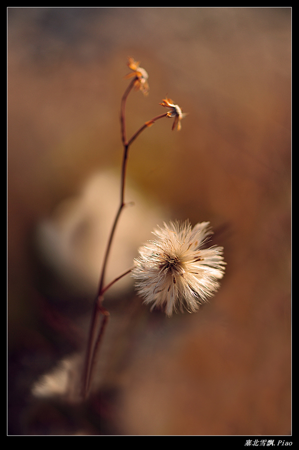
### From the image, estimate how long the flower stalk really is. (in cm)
9.0 cm.

